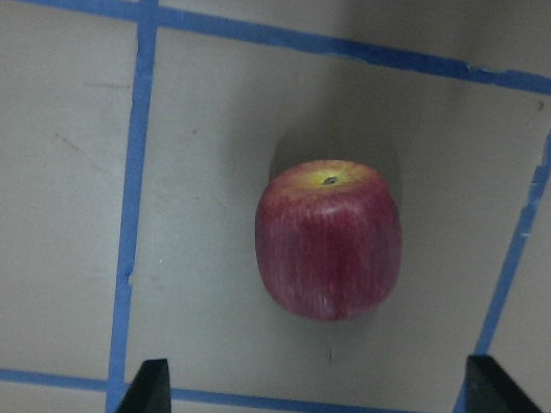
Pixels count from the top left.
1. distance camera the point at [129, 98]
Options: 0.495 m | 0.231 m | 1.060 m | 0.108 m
0.231 m
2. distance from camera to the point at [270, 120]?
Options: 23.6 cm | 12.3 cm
23.6 cm
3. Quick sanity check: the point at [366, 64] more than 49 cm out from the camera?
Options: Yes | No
No
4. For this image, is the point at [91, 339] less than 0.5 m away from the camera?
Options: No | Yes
Yes
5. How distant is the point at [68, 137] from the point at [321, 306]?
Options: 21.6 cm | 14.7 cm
14.7 cm
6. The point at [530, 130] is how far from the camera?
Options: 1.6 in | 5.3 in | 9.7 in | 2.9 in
9.7 in
